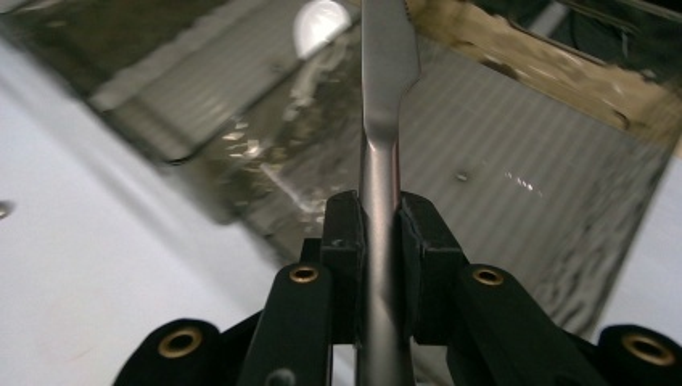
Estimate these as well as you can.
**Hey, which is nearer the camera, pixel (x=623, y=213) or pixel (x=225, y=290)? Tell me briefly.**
It's pixel (x=623, y=213).

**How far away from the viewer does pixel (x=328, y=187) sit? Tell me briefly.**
That's 24.0 centimetres.

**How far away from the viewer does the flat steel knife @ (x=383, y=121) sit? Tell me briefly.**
Approximately 16.3 centimetres.

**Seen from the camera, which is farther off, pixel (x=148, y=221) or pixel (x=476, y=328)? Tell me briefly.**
Pixel (x=148, y=221), by depth.

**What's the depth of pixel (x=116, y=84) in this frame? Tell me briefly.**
I'd estimate 29.3 centimetres.

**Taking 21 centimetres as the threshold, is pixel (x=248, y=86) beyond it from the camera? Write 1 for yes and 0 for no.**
1

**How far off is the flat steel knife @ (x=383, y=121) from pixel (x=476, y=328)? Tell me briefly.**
Somewhere around 11.7 centimetres.

